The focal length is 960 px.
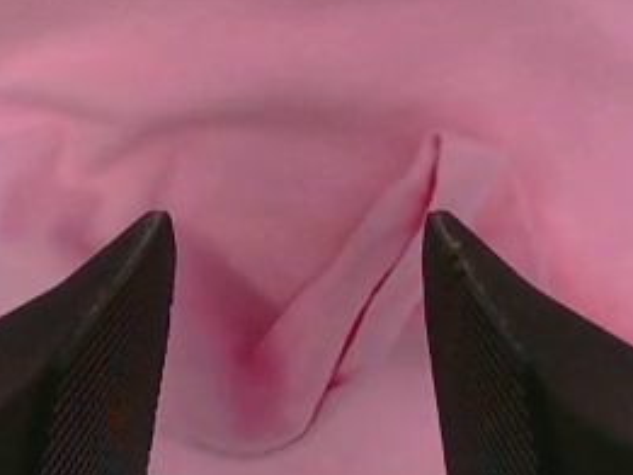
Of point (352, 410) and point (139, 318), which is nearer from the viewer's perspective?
point (139, 318)

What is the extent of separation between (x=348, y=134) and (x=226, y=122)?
29 millimetres

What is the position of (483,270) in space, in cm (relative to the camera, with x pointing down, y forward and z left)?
(0.4, 11.7, -2.0)

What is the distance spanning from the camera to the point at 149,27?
0.198 m

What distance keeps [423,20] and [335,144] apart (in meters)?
0.035

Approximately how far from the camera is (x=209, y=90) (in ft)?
0.689

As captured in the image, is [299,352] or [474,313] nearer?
[474,313]

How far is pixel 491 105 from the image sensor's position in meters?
0.196

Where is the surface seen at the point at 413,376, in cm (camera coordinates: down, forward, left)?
(3.2, 22.8, -2.3)

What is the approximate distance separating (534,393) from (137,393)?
5.5 centimetres

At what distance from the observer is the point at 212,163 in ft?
0.714

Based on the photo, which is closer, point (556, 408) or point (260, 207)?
point (556, 408)

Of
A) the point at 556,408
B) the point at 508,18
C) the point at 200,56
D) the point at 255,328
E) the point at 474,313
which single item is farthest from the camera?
the point at 255,328

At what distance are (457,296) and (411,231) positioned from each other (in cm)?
9.2

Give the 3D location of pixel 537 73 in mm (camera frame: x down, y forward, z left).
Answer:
(-33, 190, -44)

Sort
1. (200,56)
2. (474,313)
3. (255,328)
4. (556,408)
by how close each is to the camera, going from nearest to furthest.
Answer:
(556,408) → (474,313) → (200,56) → (255,328)

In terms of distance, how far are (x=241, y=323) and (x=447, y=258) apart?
10.7cm

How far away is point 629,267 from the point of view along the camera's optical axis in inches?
8.25

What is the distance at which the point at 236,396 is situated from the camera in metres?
0.230

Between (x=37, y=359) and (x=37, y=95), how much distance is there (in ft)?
0.434

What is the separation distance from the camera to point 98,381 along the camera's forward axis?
0.098m

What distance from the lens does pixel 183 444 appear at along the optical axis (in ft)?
0.804

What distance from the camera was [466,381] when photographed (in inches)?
4.33
